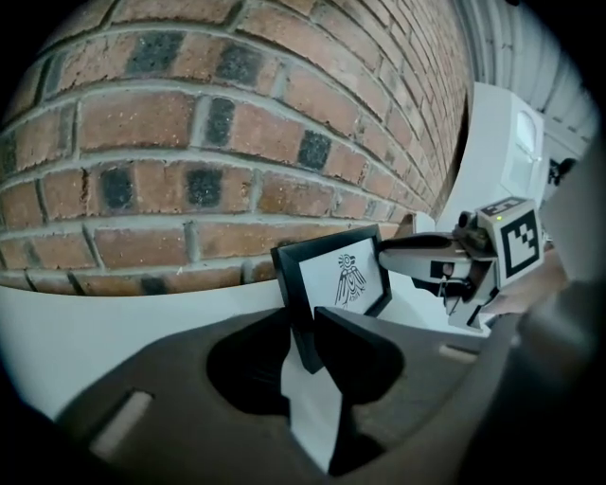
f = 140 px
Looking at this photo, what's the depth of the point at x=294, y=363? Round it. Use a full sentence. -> The camera sees the point at x=294, y=363 at a depth of 11cm.
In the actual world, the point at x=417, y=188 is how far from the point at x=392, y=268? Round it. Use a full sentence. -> The actual distance between the point at x=417, y=188 and the point at x=392, y=268 is close to 42cm.
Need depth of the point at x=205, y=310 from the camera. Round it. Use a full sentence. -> From where the picture was taken, the point at x=205, y=310 is about 13cm away.
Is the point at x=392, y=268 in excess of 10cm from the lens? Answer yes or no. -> Yes.
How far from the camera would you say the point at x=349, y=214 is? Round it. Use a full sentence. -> Measured from the camera, the point at x=349, y=214 is 25cm away.
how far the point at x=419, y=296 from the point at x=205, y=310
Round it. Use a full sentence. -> The real-world distance between the point at x=419, y=296 and the point at x=205, y=310 is approximately 37cm.
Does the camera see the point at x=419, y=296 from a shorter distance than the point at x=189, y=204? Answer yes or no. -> No.
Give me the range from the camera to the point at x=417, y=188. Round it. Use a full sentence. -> The camera sees the point at x=417, y=188 at a depth of 39cm.
